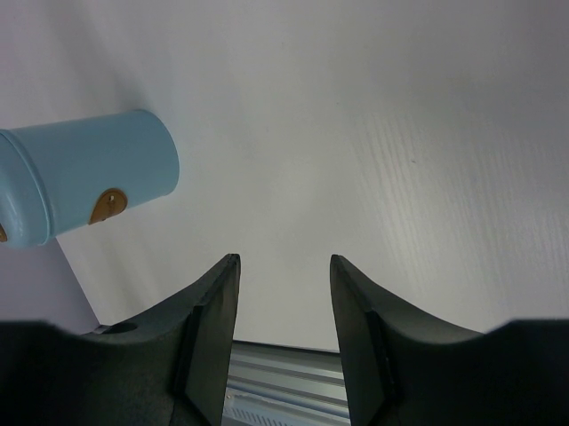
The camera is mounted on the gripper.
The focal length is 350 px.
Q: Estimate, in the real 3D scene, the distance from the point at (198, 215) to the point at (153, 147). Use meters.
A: 0.090m
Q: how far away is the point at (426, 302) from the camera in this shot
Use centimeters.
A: 27.7cm
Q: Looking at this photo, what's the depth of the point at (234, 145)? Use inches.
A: 13.1in
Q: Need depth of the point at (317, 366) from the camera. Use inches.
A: 15.0in
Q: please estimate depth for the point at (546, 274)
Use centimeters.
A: 22.0cm
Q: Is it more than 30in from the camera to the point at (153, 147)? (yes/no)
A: no
